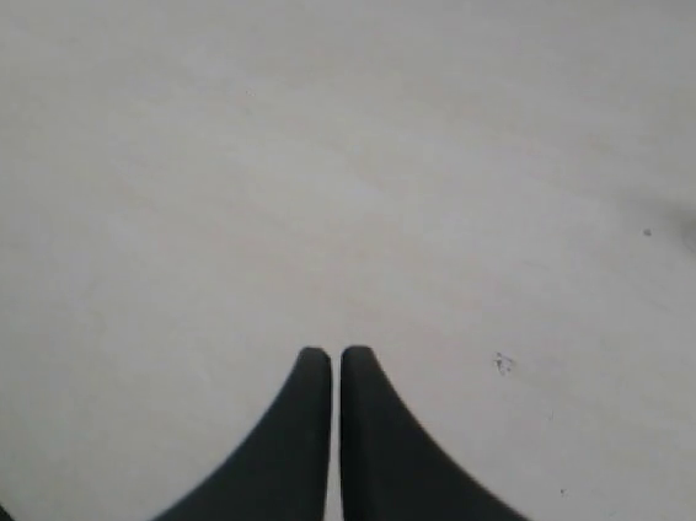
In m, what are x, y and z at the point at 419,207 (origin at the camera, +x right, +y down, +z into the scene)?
(0.052, -0.038, 0.433)

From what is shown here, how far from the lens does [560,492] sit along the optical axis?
1.070 ft

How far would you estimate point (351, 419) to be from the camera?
3.71 inches

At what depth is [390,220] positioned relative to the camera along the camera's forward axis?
16.99 inches

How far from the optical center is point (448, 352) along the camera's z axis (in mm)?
375

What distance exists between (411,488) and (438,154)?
0.402 meters

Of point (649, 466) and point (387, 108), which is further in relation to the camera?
point (387, 108)

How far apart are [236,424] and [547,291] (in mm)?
209

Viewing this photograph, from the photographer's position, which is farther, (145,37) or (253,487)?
(145,37)

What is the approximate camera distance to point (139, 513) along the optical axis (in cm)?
36.0

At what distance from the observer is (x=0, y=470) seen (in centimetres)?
38.9

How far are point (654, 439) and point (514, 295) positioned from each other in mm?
108

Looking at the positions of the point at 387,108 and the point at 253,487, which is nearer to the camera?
the point at 253,487

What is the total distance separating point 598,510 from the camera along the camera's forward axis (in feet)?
1.045

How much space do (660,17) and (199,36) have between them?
0.407 m

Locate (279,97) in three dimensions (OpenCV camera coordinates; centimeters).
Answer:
(-5.9, -14.1, 51.6)

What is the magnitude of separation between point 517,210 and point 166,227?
260 millimetres

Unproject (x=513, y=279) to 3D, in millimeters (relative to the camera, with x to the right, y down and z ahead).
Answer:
(106, 12, 392)

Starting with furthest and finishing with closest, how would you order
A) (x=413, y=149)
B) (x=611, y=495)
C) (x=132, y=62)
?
(x=132, y=62), (x=413, y=149), (x=611, y=495)

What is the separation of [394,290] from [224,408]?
13.1 centimetres

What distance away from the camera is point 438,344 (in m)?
0.379

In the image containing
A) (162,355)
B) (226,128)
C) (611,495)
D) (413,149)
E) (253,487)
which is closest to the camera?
(253,487)

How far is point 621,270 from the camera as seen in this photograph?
1.254 ft
